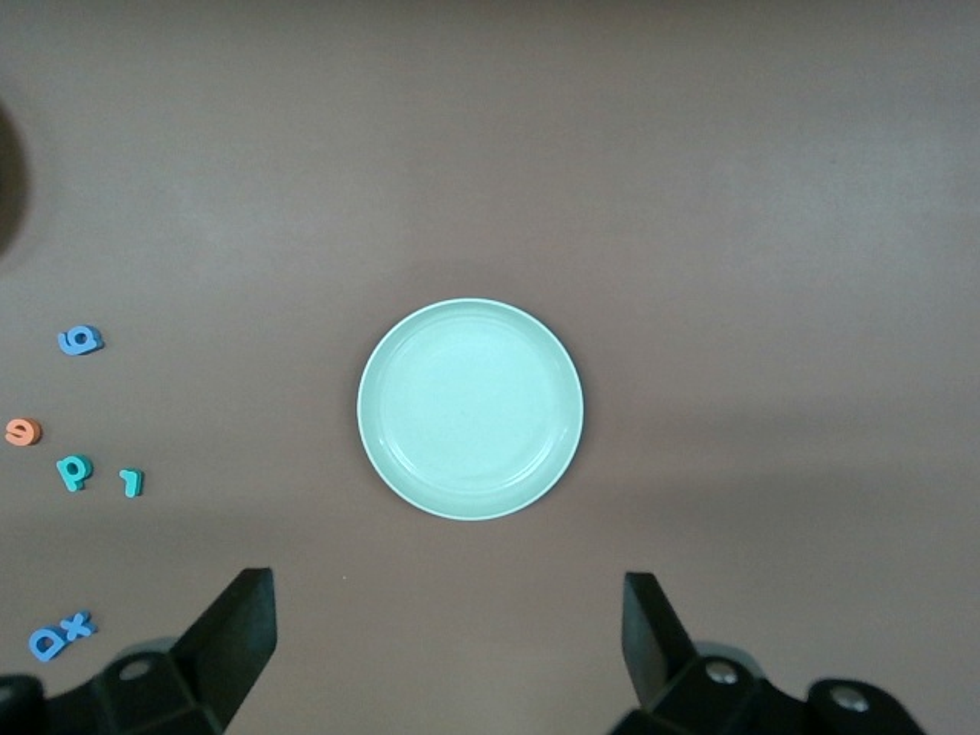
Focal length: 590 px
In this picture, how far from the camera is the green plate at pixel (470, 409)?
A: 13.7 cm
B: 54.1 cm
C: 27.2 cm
B
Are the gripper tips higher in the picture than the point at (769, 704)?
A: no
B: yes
B
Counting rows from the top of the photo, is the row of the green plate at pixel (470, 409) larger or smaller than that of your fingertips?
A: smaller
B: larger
A
